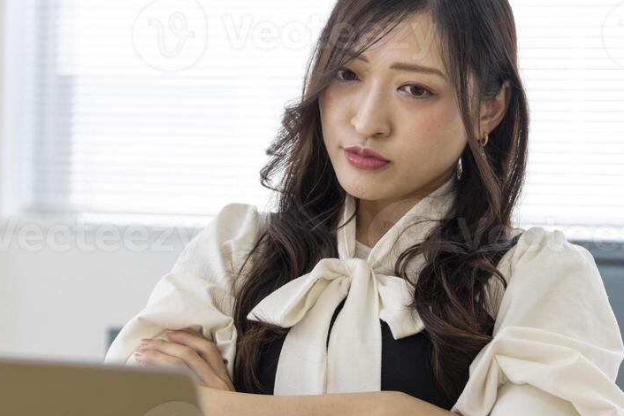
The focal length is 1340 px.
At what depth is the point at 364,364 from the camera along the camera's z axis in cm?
167

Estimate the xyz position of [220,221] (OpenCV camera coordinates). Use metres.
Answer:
(-0.13, 0.02, 1.91)

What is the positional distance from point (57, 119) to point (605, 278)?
1.94 meters

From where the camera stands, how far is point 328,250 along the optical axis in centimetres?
184

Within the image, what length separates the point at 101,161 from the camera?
171 inches

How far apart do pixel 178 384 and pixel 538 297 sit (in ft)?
3.08

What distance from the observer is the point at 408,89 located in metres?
1.80

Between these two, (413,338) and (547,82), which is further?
(547,82)

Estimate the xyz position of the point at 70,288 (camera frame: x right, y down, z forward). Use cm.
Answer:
(-78, 26, 428)

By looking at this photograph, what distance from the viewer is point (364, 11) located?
71.0 inches

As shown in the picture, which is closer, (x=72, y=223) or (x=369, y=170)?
(x=369, y=170)

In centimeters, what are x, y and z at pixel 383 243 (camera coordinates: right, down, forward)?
(9, 5, 179)

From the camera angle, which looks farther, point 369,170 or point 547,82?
point 547,82

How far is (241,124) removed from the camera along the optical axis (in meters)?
4.23

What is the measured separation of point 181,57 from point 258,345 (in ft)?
8.72

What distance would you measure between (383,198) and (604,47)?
2.24 metres

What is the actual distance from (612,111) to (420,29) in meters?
2.26

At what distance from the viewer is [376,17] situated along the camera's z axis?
180 centimetres

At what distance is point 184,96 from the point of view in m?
4.27

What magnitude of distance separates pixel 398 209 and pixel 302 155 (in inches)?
6.1

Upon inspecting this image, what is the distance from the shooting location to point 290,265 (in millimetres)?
1810
